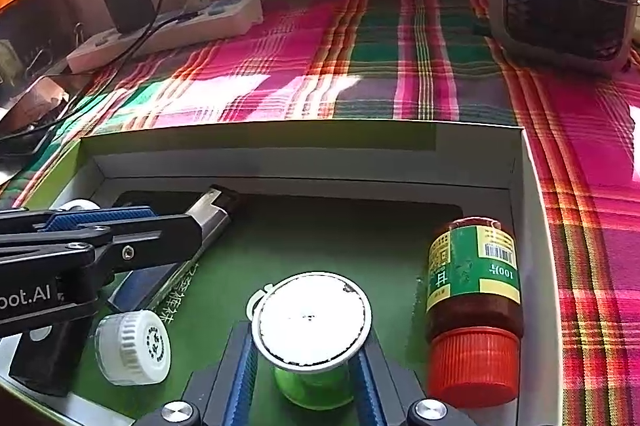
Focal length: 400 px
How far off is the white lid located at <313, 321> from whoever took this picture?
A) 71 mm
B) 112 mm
B) 112 mm
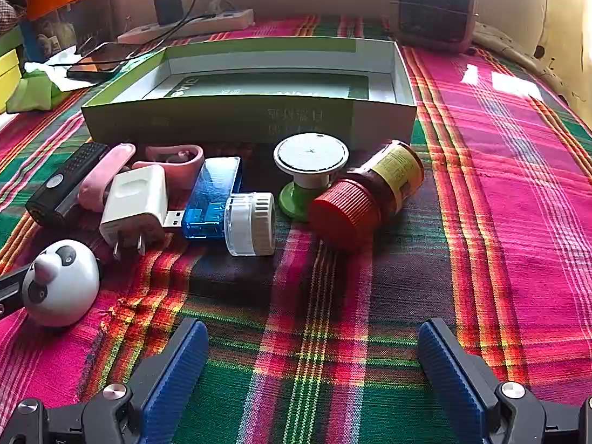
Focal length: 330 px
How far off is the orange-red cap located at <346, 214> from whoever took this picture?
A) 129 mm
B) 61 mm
A) 129 mm
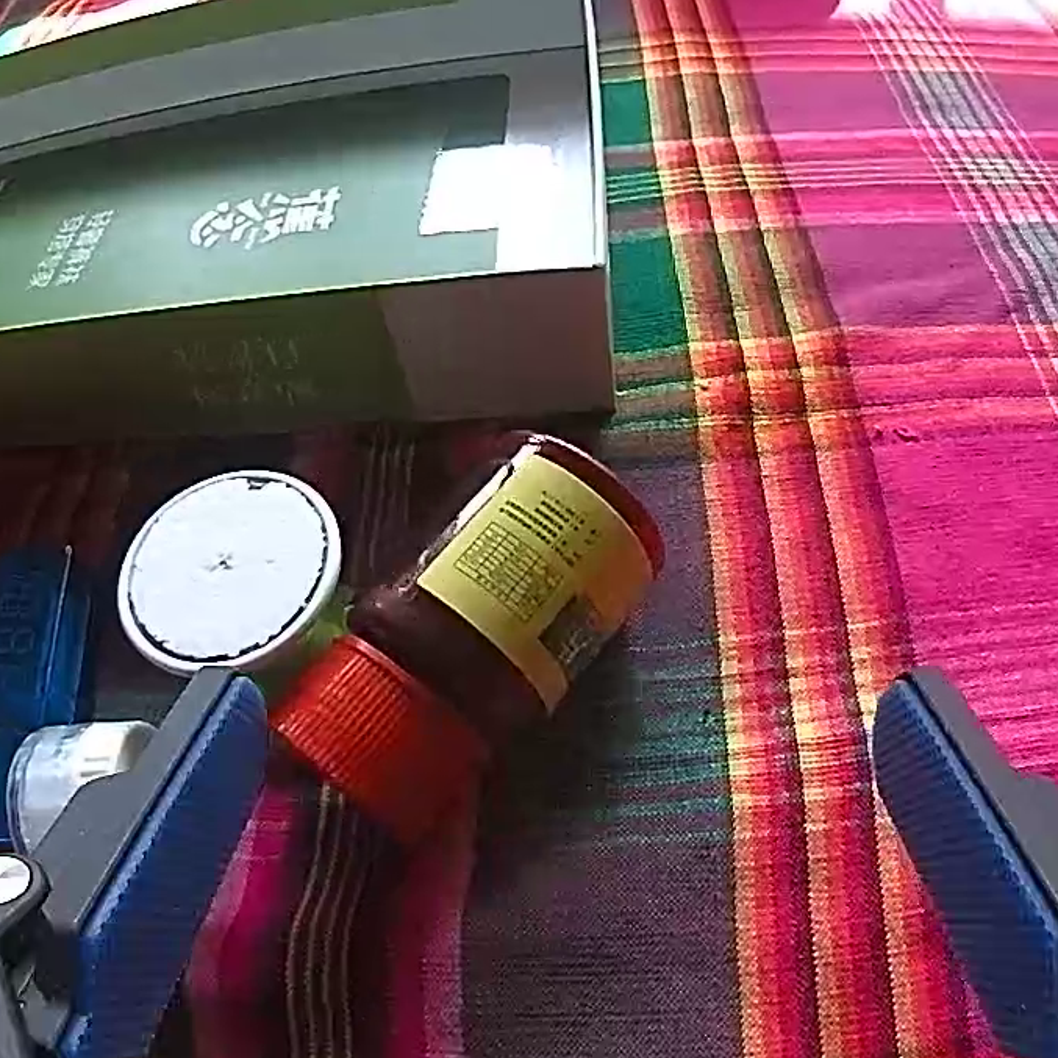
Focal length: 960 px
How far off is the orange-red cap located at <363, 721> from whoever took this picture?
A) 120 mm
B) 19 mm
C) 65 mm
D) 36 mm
A) 120 mm
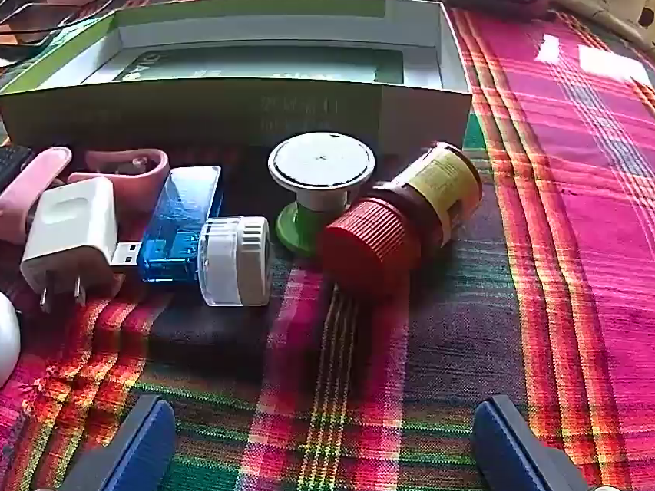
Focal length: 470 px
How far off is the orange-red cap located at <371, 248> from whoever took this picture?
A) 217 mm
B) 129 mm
B) 129 mm
